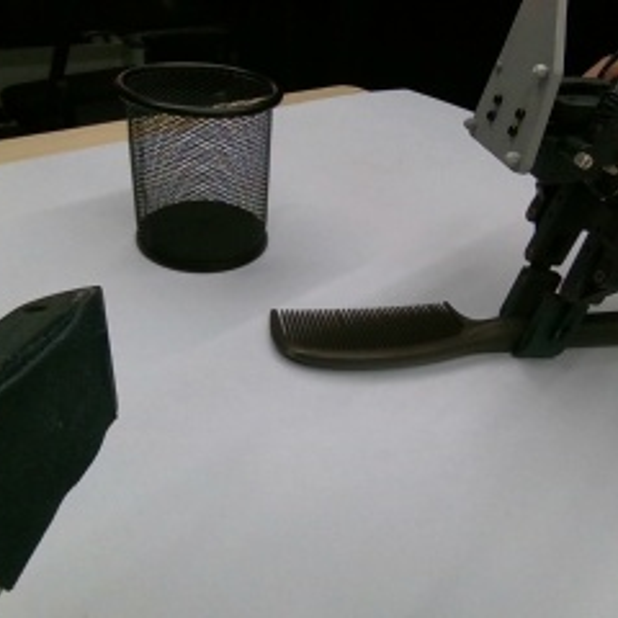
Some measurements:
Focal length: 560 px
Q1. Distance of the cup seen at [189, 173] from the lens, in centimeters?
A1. 29.8 cm

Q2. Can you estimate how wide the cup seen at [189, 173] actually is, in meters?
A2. 0.075 m

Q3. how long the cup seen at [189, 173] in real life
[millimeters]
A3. 127 mm

